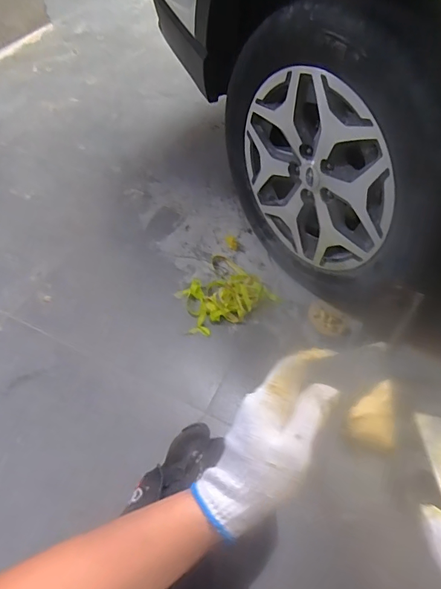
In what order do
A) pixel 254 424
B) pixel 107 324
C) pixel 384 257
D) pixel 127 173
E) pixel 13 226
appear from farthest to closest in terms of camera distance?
pixel 127 173 > pixel 13 226 > pixel 107 324 > pixel 384 257 > pixel 254 424

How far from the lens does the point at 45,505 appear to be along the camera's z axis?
0.862m

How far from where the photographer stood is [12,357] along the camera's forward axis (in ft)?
3.445

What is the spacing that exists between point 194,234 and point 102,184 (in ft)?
1.234

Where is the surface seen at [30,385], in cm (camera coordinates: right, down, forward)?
(-45.4, 21.7, 101.7)

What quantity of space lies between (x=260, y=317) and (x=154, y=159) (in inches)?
29.71

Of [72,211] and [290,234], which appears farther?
[72,211]

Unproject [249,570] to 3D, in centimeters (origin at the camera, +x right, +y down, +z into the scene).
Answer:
(3.8, 35.4, 54.6)

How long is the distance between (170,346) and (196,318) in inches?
4.02

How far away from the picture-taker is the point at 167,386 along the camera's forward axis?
3.319 feet

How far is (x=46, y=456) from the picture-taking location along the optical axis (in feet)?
3.034

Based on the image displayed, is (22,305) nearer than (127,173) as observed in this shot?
Yes

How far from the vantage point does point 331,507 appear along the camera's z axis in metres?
0.873

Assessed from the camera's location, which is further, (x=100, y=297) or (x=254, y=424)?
(x=100, y=297)

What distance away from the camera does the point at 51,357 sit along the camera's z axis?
105.8cm

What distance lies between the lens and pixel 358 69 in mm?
727

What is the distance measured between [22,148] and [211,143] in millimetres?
650

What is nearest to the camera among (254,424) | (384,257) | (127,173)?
(254,424)

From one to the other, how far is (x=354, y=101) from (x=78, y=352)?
0.836m

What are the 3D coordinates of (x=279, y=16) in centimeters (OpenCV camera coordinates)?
(11.6, -54.7, 83.8)

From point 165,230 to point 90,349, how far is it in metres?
0.443

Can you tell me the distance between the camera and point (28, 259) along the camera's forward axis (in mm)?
1211

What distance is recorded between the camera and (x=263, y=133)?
3.404 feet
